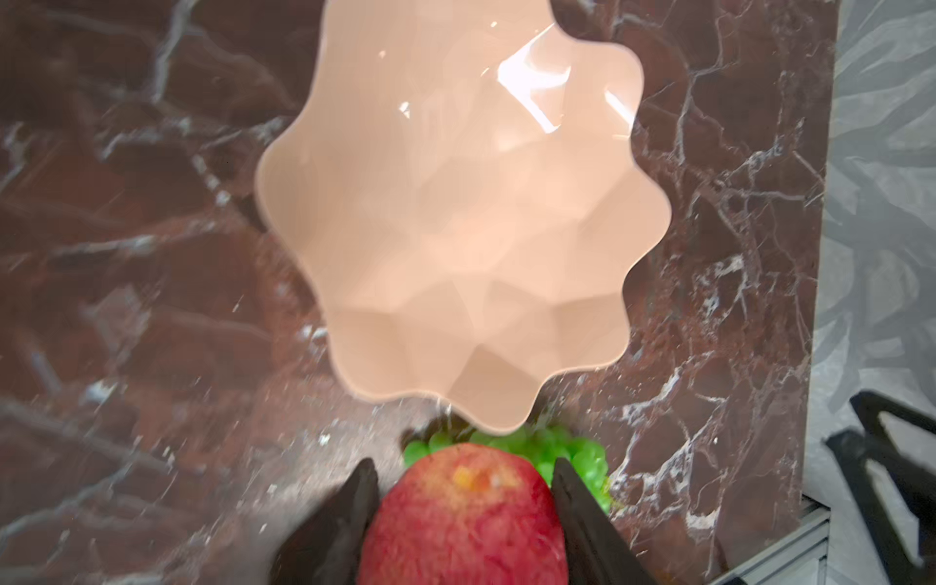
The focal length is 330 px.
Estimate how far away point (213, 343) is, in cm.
20.1
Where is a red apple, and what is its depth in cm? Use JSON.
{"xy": [466, 520], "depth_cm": 6.8}
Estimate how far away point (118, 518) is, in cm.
19.2
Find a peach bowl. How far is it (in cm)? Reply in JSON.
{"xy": [463, 208], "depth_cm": 24.7}
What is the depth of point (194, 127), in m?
0.19
